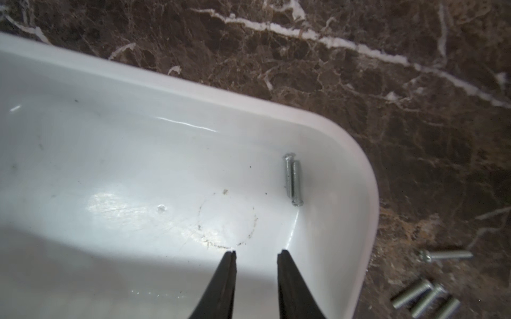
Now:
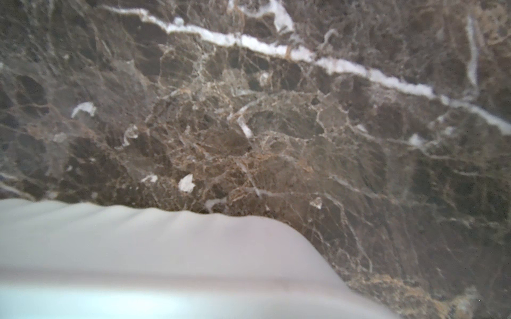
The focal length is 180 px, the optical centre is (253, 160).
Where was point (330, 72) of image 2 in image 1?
[328, 46]
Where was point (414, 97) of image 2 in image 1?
[392, 64]
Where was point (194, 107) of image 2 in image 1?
[237, 69]
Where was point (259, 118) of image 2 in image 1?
[278, 77]
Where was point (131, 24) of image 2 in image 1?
[204, 18]
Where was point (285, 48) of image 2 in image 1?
[298, 31]
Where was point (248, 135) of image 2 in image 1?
[270, 88]
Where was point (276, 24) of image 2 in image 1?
[293, 15]
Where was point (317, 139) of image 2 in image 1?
[316, 93]
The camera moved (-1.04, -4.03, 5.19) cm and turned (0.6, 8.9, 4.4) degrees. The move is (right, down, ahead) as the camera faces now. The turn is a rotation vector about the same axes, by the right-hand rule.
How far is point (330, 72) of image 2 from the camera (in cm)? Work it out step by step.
In image 1: (328, 46)
Lens distortion: small, but non-square pixels can throw off triangulation
Estimated depth ~ 9.4 cm
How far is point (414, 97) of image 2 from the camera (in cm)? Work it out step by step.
In image 1: (392, 64)
Lens distortion: small, but non-square pixels can throw off triangulation
Estimated depth ~ 9.7 cm
